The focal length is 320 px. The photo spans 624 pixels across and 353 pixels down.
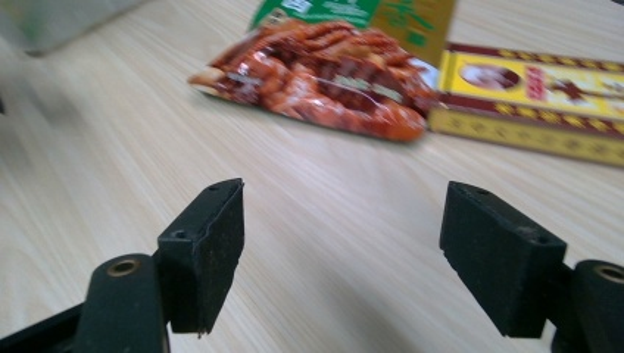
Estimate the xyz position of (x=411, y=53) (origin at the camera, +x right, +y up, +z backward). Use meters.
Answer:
(0.071, 0.088, -0.225)

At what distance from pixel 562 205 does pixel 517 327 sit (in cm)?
12.2

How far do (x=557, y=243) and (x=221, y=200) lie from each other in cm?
7.7

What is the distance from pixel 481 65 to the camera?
0.614 feet

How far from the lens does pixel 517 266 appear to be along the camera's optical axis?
0.229 feet

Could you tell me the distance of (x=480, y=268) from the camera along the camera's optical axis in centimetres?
8.2

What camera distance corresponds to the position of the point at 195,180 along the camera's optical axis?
190mm

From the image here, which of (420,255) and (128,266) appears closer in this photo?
(128,266)

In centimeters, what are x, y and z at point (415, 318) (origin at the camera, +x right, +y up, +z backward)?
(4.6, -6.1, -13.8)

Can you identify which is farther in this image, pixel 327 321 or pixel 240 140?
pixel 240 140

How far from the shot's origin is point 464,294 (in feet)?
0.465

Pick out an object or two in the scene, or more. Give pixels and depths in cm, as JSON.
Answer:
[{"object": "packet", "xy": [324, 66], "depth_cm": 21.8}, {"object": "box", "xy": [543, 103], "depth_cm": 16.8}]

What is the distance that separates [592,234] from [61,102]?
349 millimetres

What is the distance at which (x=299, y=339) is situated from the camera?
0.138 metres

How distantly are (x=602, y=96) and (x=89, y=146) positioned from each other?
0.308 m

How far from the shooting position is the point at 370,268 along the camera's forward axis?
15.2cm

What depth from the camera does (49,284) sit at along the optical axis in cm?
16.3

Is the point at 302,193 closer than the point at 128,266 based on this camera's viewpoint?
No
